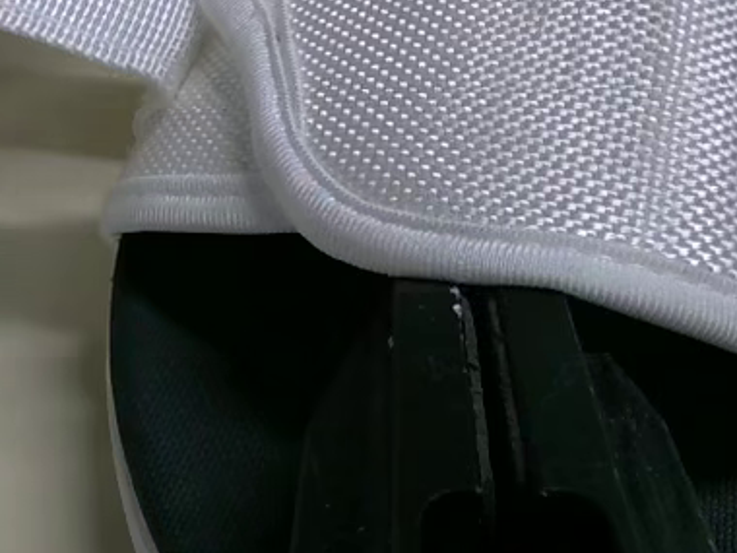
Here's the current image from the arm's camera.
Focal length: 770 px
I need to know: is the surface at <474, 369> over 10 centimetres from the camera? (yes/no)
No.
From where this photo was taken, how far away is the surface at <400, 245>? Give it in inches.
Around 3.3 inches.
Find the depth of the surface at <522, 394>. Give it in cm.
I'd estimate 6.4 centimetres.
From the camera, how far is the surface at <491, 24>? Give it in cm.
9.7 centimetres, roughly.
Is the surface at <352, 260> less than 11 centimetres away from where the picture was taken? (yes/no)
Yes.
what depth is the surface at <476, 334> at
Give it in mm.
Its depth is about 74 millimetres.
